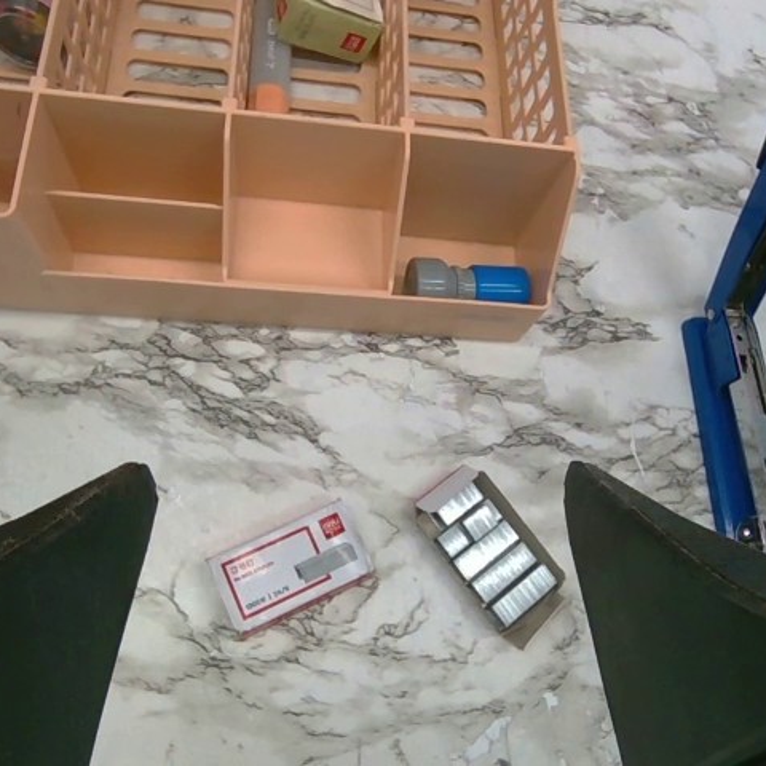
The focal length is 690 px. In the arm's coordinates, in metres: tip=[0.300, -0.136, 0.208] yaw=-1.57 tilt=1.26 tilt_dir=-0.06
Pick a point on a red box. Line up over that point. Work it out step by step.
Red box: at (291, 564)
Going straight down, the gripper lands at: (301, 577)
Offset right in the image ~ -0.005 m
Offset up in the image ~ 0.006 m
Image right, in the arm's axes = (cos(yaw), sin(yaw)) = (cos(-1.57), sin(-1.57)) = (0.001, -1.000)
Image up, in the arm's axes = (-sin(yaw), cos(yaw)) = (1.000, 0.001)
Move = offset right * image right + offset up * image up = -0.005 * (0.001, -1.000) + 0.006 * (1.000, 0.001) = (0.006, 0.005) m
New position = tip + move = (0.300, -0.136) + (0.006, 0.005) = (0.306, -0.131) m
Distance to move = sqrt(0.006**2 + 0.005**2) = 0.008 m
Lined up before moving (within 0.02 m)? 0.008 < 0.02, so yes
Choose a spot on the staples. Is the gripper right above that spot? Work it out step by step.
Staples: at (490, 554)
Going straight down, the gripper lands at: (301, 577)
Offset right in the image ~ 0.092 m
Offset up in the image ~ 0.013 m
Image right, in the arm's axes = (cos(yaw), sin(yaw)) = (cos(-1.57), sin(-1.57)) = (0.001, -1.000)
Image up, in the arm's axes = (-sin(yaw), cos(yaw)) = (1.000, 0.001)
Move = offset right * image right + offset up * image up = 0.092 * (0.001, -1.000) + 0.013 * (1.000, 0.001) = (0.013, -0.092) m
New position = tip + move = (0.300, -0.136) + (0.013, -0.092) = (0.313, -0.228) m
Distance to move = sqrt(0.013**2 + (-0.092)**2) = 0.093 m
Lined up (within 0.02 m)? 0.093 >= 0.02, so no
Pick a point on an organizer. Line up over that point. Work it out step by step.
Organizer: at (187, 297)
Going straight down, the gripper lands at: (301, 577)
Offset right in the image ~ -0.062 m
Offset up in the image ~ 0.131 m
Image right, in the arm's axes = (cos(yaw), sin(yaw)) = (cos(-1.57), sin(-1.57)) = (0.001, -1.000)
Image up, in the arm's axes = (-sin(yaw), cos(yaw)) = (1.000, 0.001)
Move = offset right * image right + offset up * image up = -0.062 * (0.001, -1.000) + 0.131 * (1.000, 0.001) = (0.131, 0.062) m
New position = tip + move = (0.300, -0.136) + (0.131, 0.062) = (0.431, -0.074) m
Distance to move = sqrt(0.131**2 + 0.062**2) = 0.145 m
Lined up before moving (within 0.02 m)? 0.145 >= 0.02, so no
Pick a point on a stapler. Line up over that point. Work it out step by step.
Stapler: at (746, 351)
Going straight down, the gripper lands at: (301, 577)
Offset right in the image ~ 0.238 m
Offset up in the image ~ 0.122 m
Image right, in the arm's axes = (cos(yaw), sin(yaw)) = (cos(-1.57), sin(-1.57)) = (0.001, -1.000)
Image up, in the arm's axes = (-sin(yaw), cos(yaw)) = (1.000, 0.001)
Move = offset right * image right + offset up * image up = 0.238 * (0.001, -1.000) + 0.122 * (1.000, 0.001) = (0.122, -0.238) m
New position = tip + move = (0.300, -0.136) + (0.122, -0.238) = (0.422, -0.374) m
Distance to move = sqrt(0.122**2 + (-0.238)**2) = 0.267 m
Lined up before moving (within 0.02 m)? 0.267 >= 0.02, so no
